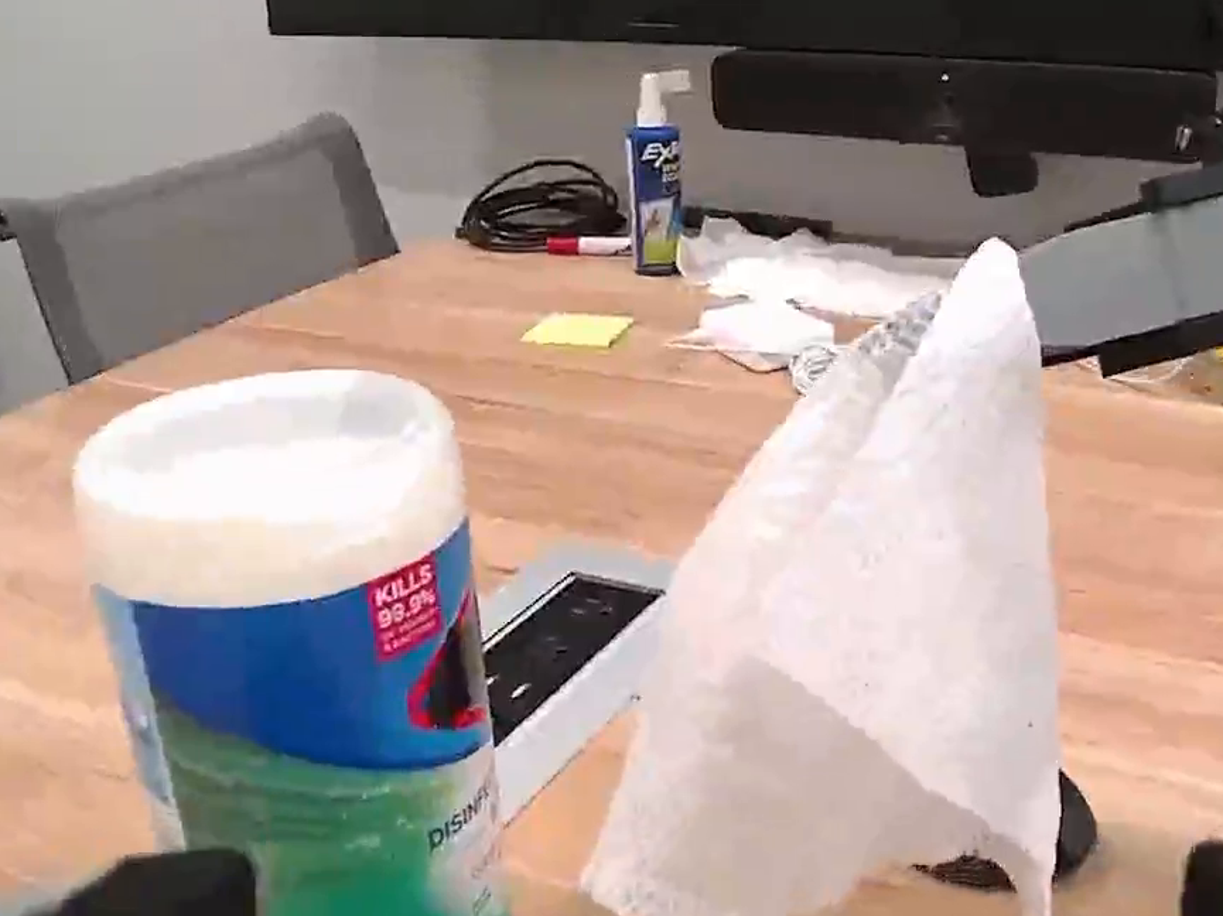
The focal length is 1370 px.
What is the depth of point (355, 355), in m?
1.132
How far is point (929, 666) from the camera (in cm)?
27.5
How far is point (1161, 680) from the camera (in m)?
0.648
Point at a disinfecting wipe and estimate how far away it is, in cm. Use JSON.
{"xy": [282, 577], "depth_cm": 34.5}
